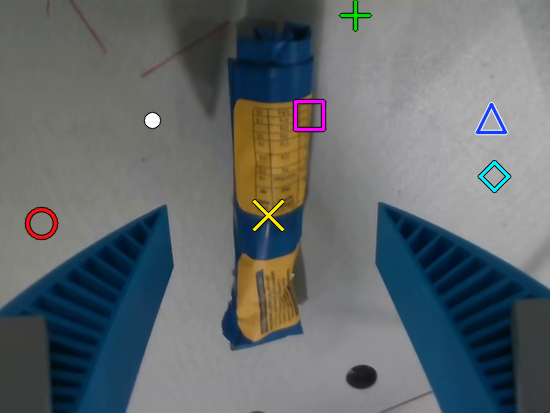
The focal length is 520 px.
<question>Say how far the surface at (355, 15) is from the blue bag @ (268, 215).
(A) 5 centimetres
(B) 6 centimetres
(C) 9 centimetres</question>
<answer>C</answer>
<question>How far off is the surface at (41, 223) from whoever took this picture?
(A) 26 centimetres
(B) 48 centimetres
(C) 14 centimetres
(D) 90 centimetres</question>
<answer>A</answer>
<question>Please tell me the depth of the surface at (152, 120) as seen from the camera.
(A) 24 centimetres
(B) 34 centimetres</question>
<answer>A</answer>
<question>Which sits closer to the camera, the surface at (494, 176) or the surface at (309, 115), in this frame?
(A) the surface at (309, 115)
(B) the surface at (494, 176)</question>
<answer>A</answer>
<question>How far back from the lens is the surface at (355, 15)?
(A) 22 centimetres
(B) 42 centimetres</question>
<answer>A</answer>
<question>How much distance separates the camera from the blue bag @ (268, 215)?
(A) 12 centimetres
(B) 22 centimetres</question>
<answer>B</answer>
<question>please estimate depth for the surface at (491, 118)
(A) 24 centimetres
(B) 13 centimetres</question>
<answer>A</answer>
